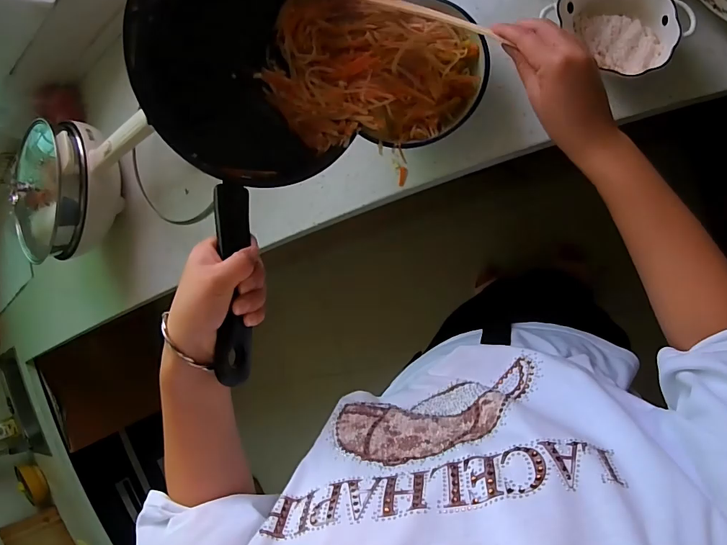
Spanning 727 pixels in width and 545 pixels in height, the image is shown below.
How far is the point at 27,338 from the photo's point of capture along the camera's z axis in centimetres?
130.7

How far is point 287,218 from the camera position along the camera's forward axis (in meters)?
0.63

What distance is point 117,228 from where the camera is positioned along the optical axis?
84.8 centimetres

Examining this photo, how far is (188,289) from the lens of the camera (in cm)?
31.8

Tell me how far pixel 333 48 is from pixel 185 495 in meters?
0.47

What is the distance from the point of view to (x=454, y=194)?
123.2 cm

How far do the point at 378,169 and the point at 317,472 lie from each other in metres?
0.38

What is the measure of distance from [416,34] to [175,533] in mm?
538

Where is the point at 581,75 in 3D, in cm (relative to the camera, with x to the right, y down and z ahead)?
(15.2, -14.2, 26.7)

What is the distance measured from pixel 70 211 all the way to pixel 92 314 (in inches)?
16.21

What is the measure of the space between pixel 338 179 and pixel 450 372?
304 mm

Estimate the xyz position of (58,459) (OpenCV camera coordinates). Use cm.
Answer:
(-129.5, 76.2, 141.6)

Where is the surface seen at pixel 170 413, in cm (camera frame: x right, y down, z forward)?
(-16.4, 11.6, 33.7)

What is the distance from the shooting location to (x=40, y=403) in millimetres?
1426

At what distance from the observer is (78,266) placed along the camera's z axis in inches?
38.85

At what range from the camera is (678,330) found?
0.28 metres

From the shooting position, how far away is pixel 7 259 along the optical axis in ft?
4.41
